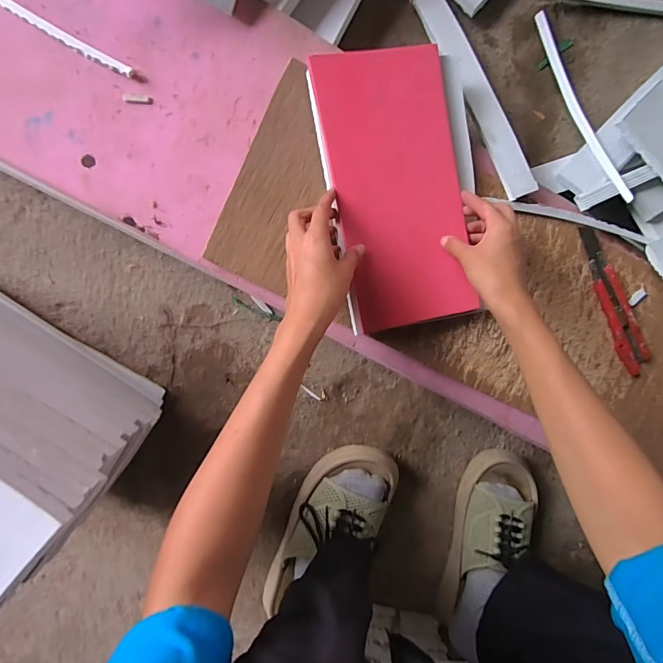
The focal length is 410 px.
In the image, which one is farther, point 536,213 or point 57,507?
point 536,213

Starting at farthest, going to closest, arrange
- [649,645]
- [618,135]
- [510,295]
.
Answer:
[618,135]
[510,295]
[649,645]

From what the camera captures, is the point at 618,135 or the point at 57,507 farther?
the point at 618,135

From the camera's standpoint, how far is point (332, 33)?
1.531ft

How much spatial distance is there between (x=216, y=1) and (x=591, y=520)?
578 mm

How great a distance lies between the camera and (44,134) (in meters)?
0.436

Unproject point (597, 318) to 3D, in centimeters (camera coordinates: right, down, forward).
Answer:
(32.0, -1.5, 47.0)

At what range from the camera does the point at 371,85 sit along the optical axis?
40.1cm

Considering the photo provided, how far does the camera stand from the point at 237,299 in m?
0.516

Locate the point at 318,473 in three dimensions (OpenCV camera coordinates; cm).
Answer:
(-1.4, 17.8, 52.1)

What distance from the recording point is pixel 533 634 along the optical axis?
1.324ft

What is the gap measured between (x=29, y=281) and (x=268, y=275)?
27.5 cm

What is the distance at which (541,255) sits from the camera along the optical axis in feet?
1.527

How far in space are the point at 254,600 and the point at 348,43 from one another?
2.275 ft

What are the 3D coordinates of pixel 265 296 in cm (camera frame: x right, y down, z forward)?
(-6.9, -3.7, 45.6)

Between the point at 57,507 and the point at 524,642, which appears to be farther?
the point at 524,642

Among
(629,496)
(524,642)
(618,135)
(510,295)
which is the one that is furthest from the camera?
(618,135)

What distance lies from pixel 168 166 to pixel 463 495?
526 millimetres

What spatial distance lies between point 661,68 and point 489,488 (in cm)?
58.4

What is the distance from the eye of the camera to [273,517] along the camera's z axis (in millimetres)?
541

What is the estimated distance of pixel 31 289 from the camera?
0.499m

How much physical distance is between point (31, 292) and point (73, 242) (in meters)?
0.072

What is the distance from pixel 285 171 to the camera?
44.3 cm
